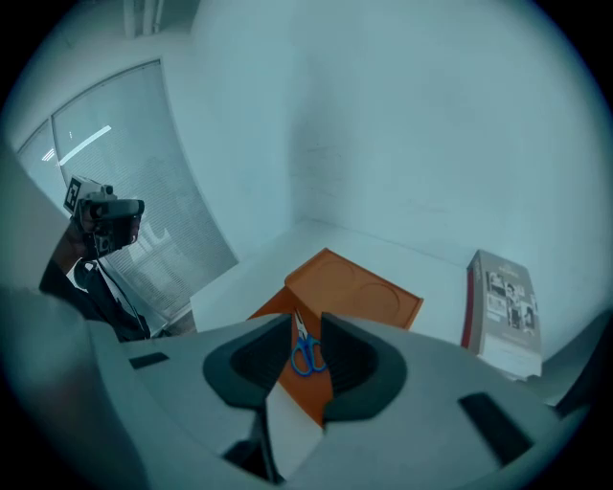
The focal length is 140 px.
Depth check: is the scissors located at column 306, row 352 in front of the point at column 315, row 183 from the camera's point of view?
yep
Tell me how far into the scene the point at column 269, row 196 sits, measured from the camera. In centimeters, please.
approximately 82.7 centimeters
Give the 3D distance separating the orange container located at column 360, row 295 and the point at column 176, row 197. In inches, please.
approximately 55.7 inches
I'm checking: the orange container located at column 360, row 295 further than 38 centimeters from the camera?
nope
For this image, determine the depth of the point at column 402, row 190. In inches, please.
approximately 12.7 inches
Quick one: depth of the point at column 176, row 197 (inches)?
approximately 35.9 inches
